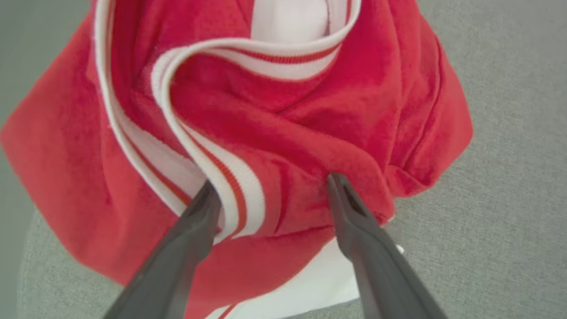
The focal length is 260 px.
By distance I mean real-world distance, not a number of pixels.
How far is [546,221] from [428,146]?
13.9 centimetres

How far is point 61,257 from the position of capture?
15.6cm

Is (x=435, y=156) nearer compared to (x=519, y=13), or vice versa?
(x=435, y=156)

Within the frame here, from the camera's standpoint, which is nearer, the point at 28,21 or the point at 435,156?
the point at 435,156

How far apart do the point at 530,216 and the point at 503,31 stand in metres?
0.15

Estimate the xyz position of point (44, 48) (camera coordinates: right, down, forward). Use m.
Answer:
(-0.532, -0.246, 0.533)

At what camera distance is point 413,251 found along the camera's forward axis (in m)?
0.17

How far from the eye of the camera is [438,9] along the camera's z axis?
0.20m

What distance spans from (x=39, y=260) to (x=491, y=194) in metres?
0.30

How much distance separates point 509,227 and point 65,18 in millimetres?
836

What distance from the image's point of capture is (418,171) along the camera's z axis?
129mm

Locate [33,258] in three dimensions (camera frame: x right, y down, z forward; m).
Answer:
(-0.161, 0.064, 0.156)

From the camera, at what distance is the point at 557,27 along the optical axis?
0.759 ft

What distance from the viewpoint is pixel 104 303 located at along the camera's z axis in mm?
150

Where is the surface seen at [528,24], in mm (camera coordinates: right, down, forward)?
(214, -118, 223)

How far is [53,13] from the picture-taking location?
0.55 meters

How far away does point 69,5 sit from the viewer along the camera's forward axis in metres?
0.56

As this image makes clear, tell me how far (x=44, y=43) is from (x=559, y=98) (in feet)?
2.79

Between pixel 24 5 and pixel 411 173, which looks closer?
pixel 411 173

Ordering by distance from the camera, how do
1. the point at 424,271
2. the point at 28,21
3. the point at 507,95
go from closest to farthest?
1. the point at 424,271
2. the point at 507,95
3. the point at 28,21

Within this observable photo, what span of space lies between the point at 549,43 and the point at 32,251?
430 millimetres

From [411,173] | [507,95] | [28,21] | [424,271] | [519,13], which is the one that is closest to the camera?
[411,173]

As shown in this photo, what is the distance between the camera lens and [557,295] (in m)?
0.18
